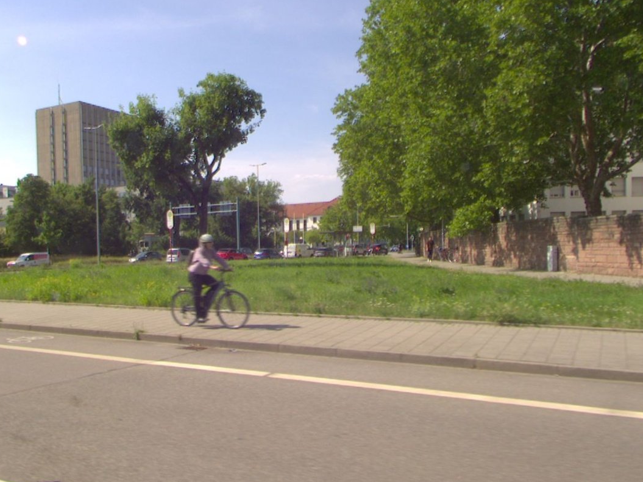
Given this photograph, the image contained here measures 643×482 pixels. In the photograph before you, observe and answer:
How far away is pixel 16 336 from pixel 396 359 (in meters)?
7.37

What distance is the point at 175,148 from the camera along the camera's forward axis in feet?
106

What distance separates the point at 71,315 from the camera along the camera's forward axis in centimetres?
1317

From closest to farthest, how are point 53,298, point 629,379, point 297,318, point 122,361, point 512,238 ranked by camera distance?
point 629,379 → point 122,361 → point 297,318 → point 53,298 → point 512,238

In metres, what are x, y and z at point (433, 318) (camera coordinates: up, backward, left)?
(-1.43, -11.67, -2.06)

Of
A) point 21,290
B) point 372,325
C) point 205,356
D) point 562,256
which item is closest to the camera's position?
point 205,356

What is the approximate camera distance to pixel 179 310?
1153 centimetres

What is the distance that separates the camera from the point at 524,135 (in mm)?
23691

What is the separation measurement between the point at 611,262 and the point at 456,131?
872cm

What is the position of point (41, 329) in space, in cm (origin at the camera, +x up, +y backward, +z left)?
(-180, -1188, 588)

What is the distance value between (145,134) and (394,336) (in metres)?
25.9

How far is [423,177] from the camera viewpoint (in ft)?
104

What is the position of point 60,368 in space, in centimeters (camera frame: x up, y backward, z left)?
(-170, -785, 361)

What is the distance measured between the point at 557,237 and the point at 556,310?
17327mm

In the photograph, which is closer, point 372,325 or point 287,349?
point 287,349

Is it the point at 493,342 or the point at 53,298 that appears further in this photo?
the point at 53,298

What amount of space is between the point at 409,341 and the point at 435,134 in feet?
68.0

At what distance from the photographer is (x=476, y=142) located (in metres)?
30.1

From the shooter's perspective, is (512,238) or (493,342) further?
(512,238)

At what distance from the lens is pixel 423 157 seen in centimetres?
3203

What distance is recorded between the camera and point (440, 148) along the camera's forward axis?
30945mm

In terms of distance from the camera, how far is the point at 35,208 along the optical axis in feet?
237

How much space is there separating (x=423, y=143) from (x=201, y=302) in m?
19.5
